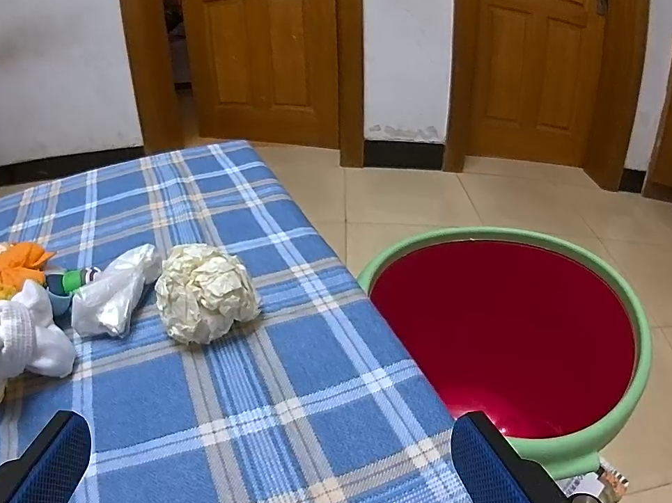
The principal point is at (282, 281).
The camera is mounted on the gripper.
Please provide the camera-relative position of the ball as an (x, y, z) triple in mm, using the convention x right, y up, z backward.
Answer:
(-35, -1, -219)
